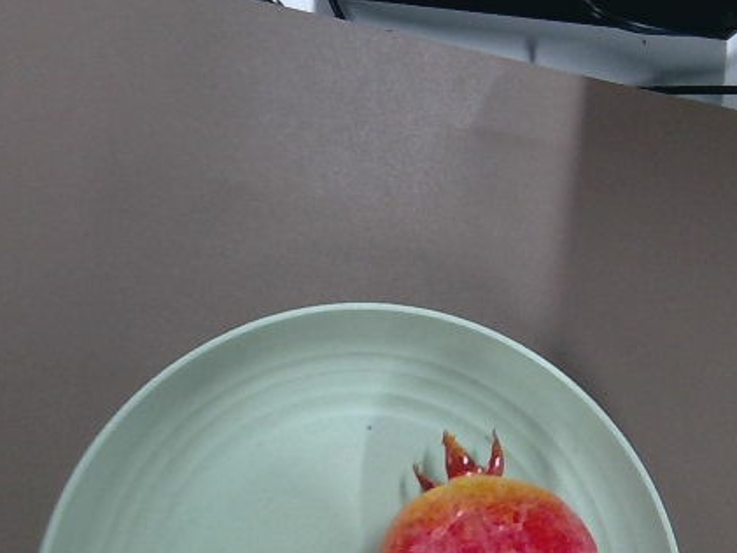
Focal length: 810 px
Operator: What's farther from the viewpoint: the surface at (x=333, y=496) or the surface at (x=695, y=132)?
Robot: the surface at (x=695, y=132)
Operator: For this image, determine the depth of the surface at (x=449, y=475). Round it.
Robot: 30 cm
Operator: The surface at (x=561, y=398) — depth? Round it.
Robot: 29 cm
